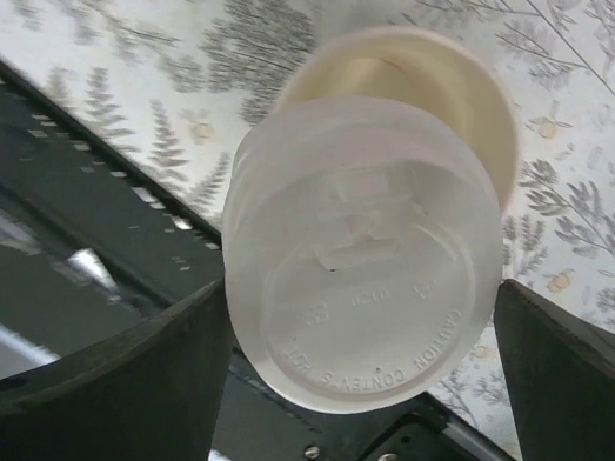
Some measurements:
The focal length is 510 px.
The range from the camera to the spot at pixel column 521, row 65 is 259 mm.
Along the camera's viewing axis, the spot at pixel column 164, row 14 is 254 mm out.
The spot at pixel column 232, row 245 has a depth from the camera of 130 mm.
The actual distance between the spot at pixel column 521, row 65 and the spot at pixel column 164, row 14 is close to 183 mm.
